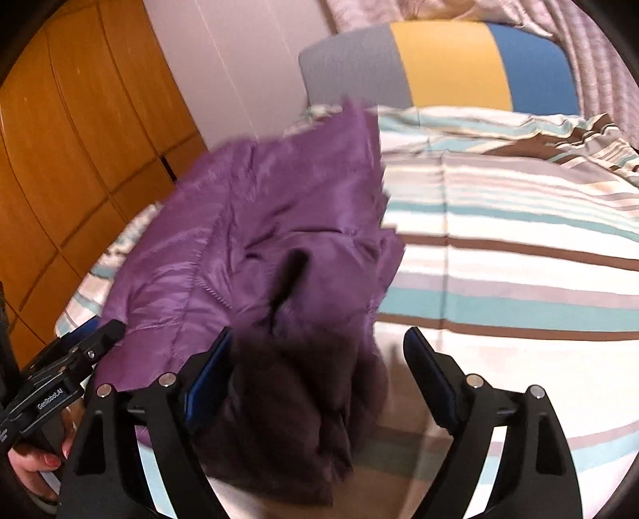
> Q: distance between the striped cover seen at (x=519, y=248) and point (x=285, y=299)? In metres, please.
about 0.202 m
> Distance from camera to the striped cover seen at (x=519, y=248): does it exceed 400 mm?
no
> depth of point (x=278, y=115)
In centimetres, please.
about 117.7 cm
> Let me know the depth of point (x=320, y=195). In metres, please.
about 0.162 m
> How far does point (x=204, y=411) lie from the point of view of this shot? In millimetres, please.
about 68 mm
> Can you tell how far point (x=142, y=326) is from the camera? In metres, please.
about 0.128 m
